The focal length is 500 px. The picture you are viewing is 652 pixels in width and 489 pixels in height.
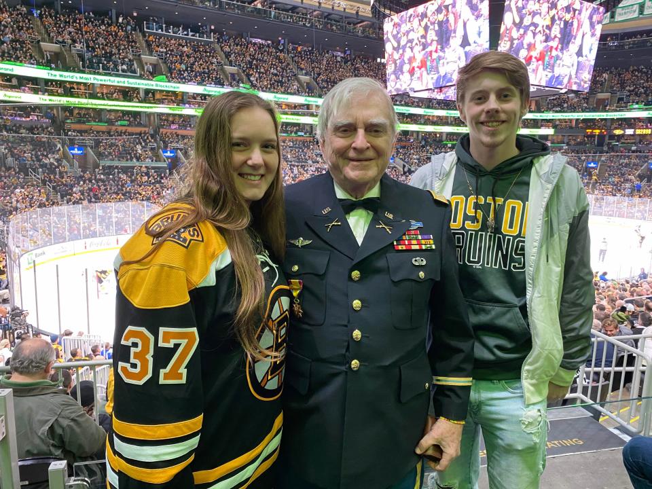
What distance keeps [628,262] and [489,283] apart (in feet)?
52.7

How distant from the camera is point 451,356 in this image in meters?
1.75

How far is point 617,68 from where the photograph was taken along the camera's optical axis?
37938mm

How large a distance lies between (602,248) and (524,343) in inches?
628

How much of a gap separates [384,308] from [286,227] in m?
0.44

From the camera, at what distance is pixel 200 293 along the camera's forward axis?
4.39ft

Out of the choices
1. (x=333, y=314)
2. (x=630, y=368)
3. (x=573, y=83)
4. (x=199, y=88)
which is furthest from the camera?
(x=199, y=88)

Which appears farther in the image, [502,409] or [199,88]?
[199,88]

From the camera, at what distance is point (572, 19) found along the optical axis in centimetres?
1848

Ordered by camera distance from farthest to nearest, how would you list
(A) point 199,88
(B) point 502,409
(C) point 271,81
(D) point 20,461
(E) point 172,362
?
(C) point 271,81
(A) point 199,88
(D) point 20,461
(B) point 502,409
(E) point 172,362

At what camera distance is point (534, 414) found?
1.89 m

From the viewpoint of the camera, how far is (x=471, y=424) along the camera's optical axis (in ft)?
6.63

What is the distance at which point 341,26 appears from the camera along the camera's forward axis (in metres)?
32.8

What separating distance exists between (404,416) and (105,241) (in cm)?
1286

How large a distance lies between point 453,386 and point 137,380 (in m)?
1.03

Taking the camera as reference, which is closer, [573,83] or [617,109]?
[573,83]

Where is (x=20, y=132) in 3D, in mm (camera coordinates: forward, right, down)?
(21297, -13043, -4763)

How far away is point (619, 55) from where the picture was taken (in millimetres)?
36438

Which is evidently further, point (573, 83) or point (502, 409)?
point (573, 83)

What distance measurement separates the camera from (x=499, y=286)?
193 cm

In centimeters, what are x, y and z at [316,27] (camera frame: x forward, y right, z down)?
(3198, -59, -1389)

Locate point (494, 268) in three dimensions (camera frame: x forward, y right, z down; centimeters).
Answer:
(195, 66, 9)

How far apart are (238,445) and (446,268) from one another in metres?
0.88
